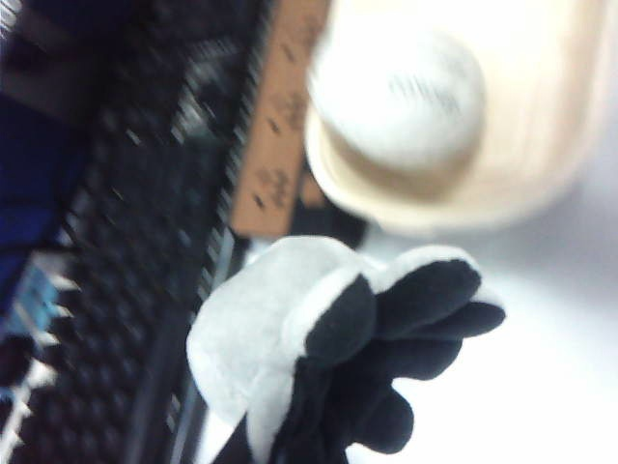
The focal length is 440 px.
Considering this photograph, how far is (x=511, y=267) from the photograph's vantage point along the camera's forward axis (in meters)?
0.184

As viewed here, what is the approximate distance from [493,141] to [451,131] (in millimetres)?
37

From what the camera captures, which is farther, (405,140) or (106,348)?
(106,348)

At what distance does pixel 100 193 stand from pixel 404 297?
0.878ft

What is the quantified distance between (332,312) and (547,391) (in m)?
0.120

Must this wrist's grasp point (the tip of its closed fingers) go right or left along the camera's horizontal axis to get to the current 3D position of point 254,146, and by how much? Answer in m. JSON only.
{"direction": "left", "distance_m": 0.026}

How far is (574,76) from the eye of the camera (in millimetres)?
180

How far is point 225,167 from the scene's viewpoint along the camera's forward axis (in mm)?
258

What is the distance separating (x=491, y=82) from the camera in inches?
8.00

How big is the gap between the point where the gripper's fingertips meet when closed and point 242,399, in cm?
1.0

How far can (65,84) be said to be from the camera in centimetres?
34.0

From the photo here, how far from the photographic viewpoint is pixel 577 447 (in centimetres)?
15.5

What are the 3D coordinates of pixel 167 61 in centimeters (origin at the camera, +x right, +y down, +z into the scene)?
(-10.2, -11.7, 30.0)

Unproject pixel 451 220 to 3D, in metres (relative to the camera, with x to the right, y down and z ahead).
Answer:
(0.047, -0.004, 0.154)

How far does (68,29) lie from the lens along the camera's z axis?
333 millimetres

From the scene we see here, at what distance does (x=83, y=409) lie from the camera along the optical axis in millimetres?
266

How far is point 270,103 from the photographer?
0.247m

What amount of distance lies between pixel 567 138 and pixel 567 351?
0.258 ft

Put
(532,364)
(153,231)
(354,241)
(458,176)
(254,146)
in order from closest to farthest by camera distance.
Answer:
(532,364)
(458,176)
(354,241)
(254,146)
(153,231)

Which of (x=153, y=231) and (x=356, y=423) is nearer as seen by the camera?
(x=356, y=423)

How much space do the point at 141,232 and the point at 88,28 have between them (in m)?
0.186

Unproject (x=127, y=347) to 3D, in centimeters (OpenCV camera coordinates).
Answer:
(-11.1, 6.7, 25.8)

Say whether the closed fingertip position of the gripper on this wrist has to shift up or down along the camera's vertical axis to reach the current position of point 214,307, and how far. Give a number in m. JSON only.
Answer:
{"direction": "up", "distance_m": 0.019}

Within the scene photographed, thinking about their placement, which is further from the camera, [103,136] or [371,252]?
[103,136]

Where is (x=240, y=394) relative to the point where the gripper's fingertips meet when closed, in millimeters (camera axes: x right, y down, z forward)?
(-8, 0, 7)

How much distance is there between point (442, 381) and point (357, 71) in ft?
0.434

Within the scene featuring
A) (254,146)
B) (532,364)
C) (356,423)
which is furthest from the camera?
(254,146)
